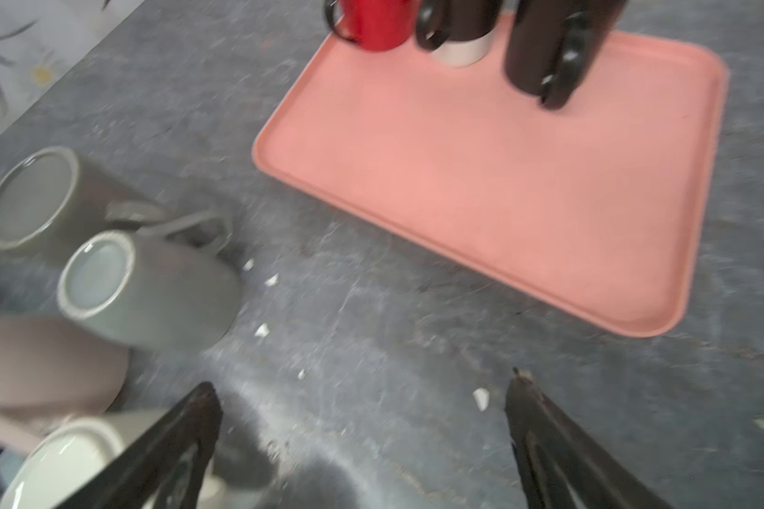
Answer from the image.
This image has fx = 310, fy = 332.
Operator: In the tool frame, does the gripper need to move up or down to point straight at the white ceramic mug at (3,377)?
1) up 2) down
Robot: 2
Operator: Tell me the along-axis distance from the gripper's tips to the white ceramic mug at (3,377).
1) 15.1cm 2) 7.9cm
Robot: 2
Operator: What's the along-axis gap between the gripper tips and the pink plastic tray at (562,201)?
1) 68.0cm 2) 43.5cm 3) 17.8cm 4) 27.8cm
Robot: 3
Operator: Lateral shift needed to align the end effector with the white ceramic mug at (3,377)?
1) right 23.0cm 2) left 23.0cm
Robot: 2
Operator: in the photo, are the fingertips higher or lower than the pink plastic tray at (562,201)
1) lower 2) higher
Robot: 1
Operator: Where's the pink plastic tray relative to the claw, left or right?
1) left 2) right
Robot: 2
